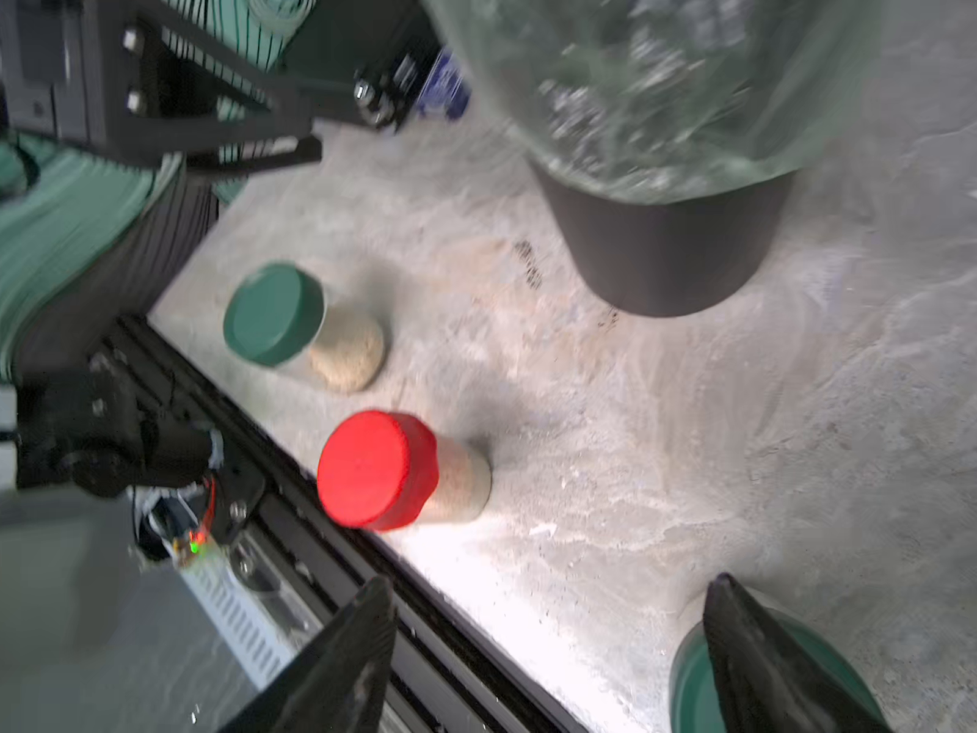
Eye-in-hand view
**Question:** With the gripper opened to 3 cm, will the red lid at column 377, row 464 fit between the fingers? Answer yes or no.
**Answer:** no

**Question:** is the dark green lid at column 275, row 311 thinner than 3 cm across
Answer yes or no.
**Answer:** no

**Question:** Please compute the straight-line distance between the red lid at column 377, row 464 and the dark green lid at column 275, row 311. Answer in centimeters. Number only.
**Answer:** 16.5

**Question:** Who's farther from the camera here, the red lid at column 377, row 464 or the dark green lid at column 275, row 311?
**Answer:** dark green lid

